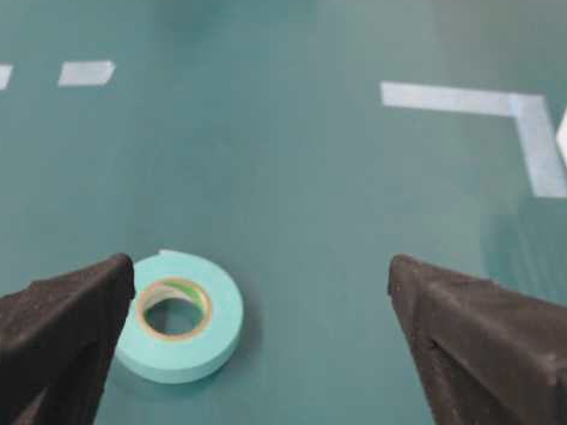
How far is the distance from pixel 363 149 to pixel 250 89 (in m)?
0.068

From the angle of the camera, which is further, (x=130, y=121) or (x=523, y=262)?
(x=130, y=121)

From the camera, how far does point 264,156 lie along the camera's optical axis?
1.230 ft

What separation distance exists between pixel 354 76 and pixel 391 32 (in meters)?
0.047

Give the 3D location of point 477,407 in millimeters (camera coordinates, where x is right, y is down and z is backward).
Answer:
(31, 31, -126)

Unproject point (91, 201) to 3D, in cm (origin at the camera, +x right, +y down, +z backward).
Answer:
(-8.6, -0.5, -34.5)

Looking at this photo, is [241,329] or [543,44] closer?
[241,329]

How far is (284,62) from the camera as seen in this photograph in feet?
1.380

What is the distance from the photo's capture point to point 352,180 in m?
0.370

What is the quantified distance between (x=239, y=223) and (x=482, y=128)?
0.141 m

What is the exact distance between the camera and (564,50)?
45.2 cm

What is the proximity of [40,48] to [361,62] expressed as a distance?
172 millimetres

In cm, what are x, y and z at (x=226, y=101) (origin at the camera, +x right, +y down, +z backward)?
(-2.9, -5.6, -39.6)

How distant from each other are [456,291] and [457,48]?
0.343m

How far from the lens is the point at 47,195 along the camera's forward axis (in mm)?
345

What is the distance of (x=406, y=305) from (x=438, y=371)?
1.9cm

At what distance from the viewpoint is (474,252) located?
35.0cm

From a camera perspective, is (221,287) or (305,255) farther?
(305,255)

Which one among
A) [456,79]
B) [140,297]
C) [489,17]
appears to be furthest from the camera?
[489,17]

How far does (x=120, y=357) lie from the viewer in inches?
11.54

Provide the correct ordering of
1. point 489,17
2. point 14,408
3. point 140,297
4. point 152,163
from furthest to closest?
point 489,17 → point 152,163 → point 140,297 → point 14,408

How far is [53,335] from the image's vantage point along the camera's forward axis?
10.8cm

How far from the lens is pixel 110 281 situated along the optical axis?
137mm
